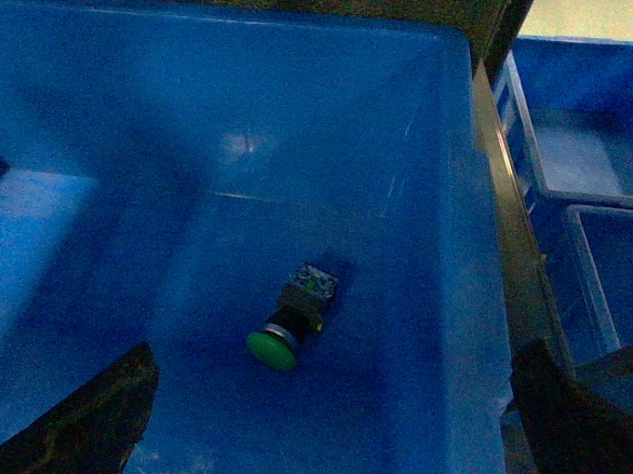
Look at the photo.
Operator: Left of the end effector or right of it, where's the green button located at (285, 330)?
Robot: Easy: left.
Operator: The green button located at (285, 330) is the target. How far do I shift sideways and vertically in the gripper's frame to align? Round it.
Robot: To line the gripper up with the green button located at (285, 330) in its own frame, it should move 2 cm to the left and 12 cm down.
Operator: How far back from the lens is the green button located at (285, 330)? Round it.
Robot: The camera is 29 cm from the green button located at (285, 330).
